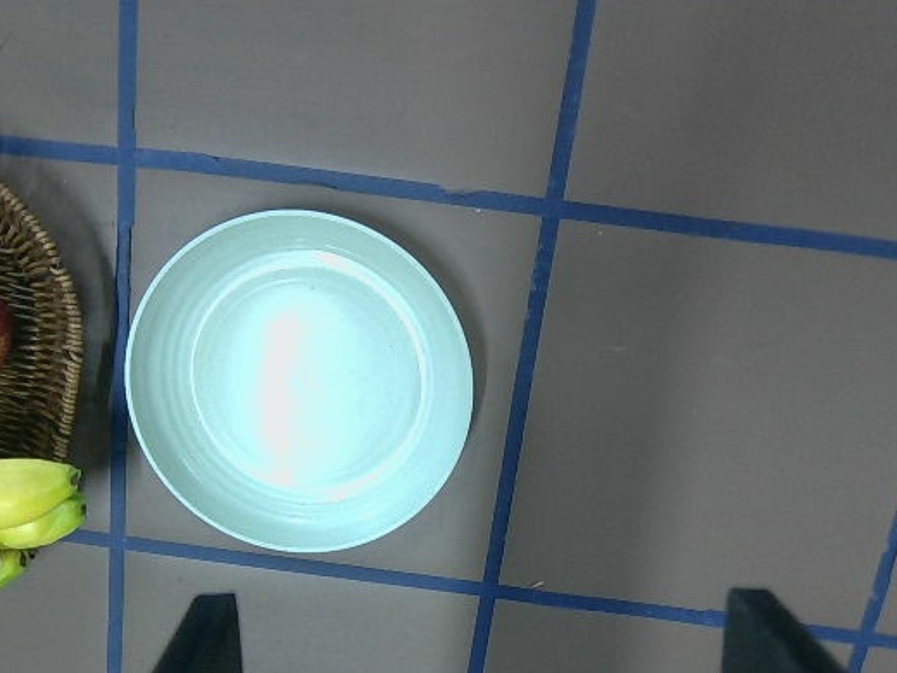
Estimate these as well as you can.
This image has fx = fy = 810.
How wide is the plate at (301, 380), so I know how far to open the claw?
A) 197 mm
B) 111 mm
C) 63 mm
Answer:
A) 197 mm
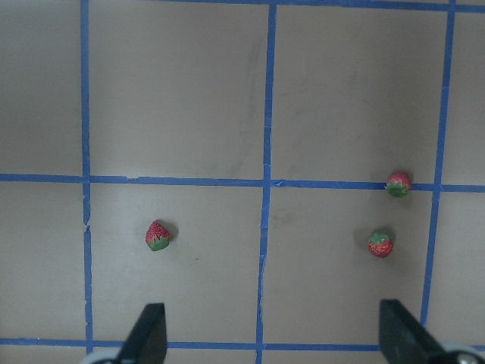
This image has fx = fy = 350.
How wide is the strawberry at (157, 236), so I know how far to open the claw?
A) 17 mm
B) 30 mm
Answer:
B) 30 mm
